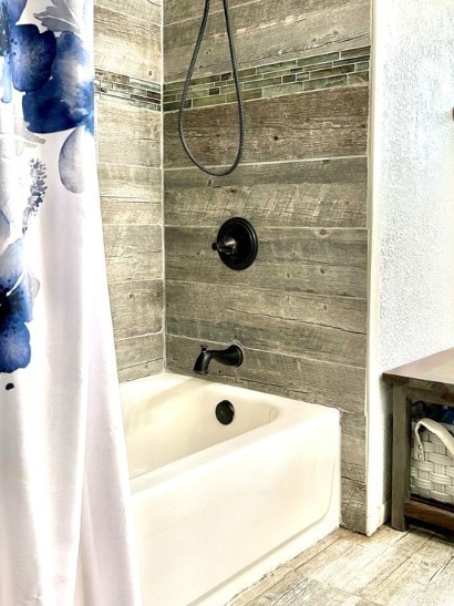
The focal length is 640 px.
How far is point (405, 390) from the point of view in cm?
192

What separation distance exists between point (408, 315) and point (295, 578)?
864 mm

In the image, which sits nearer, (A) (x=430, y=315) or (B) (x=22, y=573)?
(B) (x=22, y=573)

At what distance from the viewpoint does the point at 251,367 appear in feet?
7.02

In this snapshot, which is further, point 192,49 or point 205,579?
point 192,49

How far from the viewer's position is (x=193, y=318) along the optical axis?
229 cm

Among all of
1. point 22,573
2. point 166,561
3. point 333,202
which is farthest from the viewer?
point 333,202

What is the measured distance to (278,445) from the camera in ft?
5.62

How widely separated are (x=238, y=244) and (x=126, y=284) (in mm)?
418

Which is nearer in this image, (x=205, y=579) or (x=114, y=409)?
(x=114, y=409)

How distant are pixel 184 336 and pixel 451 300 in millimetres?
985

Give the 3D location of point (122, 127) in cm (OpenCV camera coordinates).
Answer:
(-36, -59, 215)

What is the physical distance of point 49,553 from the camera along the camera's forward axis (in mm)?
1016

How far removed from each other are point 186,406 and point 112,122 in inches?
38.7

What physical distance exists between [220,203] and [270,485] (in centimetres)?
94

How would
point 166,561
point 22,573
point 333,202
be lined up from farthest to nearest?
point 333,202
point 166,561
point 22,573

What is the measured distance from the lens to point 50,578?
1.01 meters

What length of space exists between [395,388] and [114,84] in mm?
1326

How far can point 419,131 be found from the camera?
6.73 feet

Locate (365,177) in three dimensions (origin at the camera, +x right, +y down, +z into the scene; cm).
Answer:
(40, -36, 183)

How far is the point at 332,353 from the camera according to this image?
6.38 ft

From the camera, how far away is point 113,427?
1.11 metres

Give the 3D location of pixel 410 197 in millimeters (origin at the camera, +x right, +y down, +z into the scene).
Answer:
(583, -335, 2032)
